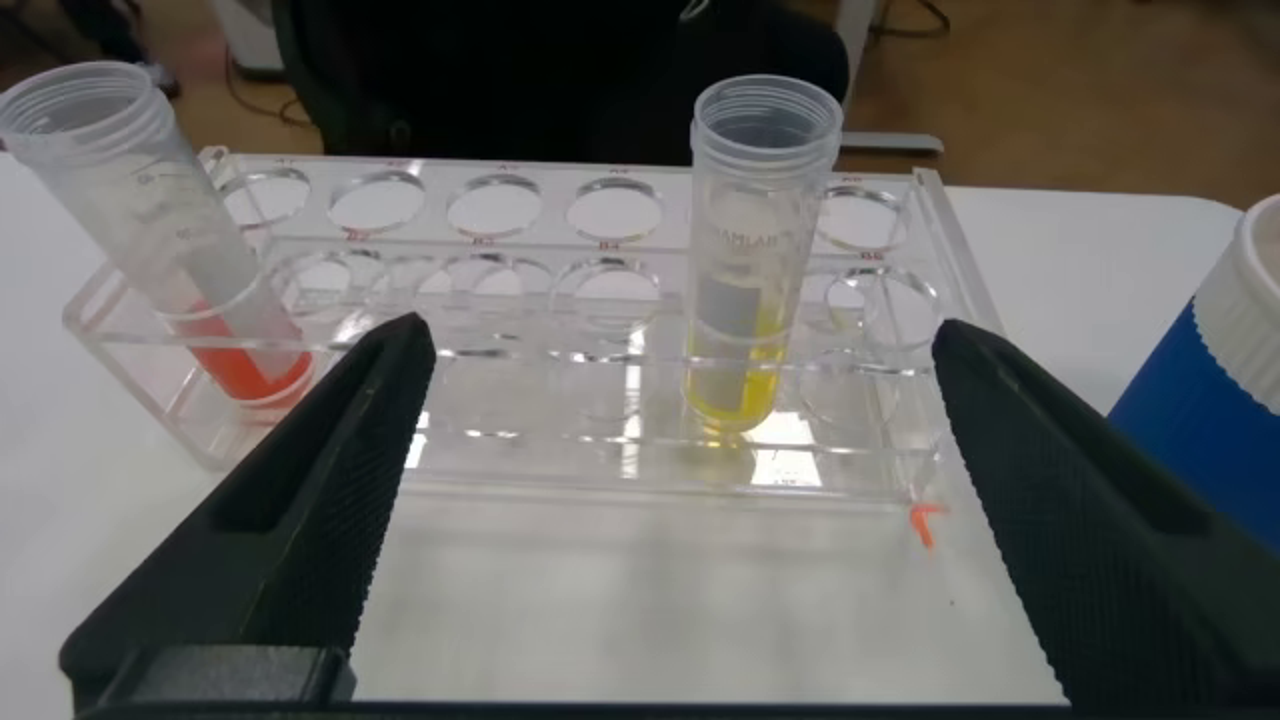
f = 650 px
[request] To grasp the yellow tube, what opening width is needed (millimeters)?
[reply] 29 mm
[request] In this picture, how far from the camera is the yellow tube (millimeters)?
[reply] 156 mm
